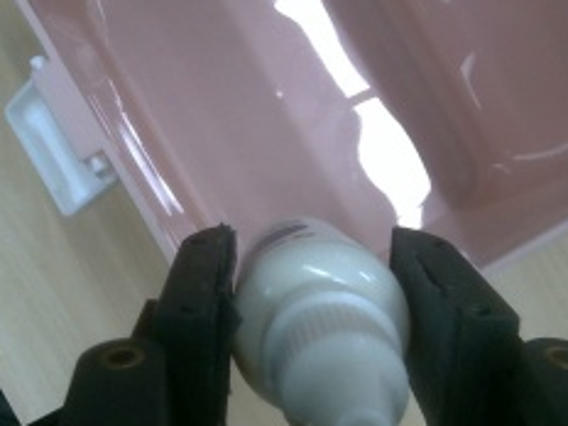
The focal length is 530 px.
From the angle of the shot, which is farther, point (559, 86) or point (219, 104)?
point (219, 104)

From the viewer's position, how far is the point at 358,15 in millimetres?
293

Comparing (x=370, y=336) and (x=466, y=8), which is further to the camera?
(x=466, y=8)

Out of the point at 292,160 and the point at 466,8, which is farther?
the point at 292,160

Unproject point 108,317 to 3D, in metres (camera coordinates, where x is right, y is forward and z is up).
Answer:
(-0.096, 0.286, -0.057)

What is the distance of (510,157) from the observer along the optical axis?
10.49 inches

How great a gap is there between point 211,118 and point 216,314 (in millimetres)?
224

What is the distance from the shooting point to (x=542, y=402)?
0.204ft

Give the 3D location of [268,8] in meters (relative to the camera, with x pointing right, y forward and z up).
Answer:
(-0.009, 0.292, 0.111)

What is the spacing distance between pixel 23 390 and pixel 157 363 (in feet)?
0.863

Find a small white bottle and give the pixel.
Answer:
(319,331)

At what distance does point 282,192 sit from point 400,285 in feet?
0.650

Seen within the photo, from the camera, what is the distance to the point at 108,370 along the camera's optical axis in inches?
2.56

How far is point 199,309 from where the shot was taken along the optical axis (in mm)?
75

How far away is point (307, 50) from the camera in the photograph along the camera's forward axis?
29.2 centimetres

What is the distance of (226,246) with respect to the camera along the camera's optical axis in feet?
0.325

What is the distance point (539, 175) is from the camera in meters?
0.242

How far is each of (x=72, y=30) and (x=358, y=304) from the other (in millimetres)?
262
